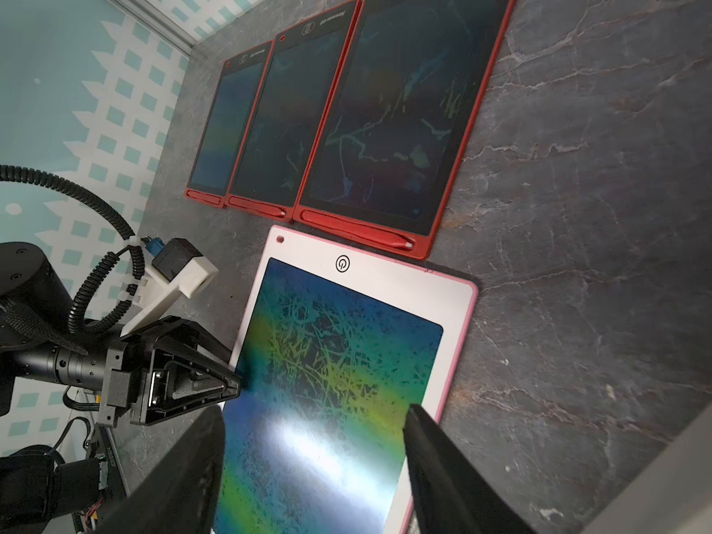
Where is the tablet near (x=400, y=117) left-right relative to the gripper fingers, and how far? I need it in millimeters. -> 66 millimeters right
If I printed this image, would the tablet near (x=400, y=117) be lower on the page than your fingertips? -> no
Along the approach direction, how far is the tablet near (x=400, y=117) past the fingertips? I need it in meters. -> 0.198 meters
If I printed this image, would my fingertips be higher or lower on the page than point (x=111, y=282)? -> lower
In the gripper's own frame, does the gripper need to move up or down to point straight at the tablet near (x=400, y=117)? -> up
